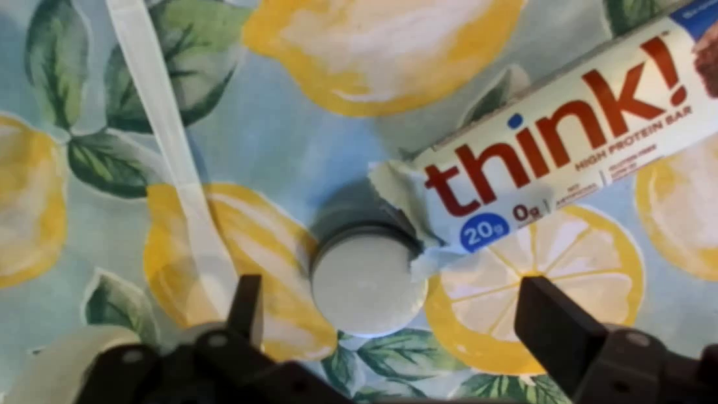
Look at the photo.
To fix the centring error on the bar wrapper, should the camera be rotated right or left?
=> Right
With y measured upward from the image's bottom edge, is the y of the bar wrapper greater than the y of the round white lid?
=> Yes
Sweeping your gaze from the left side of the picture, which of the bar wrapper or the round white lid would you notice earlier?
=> The round white lid
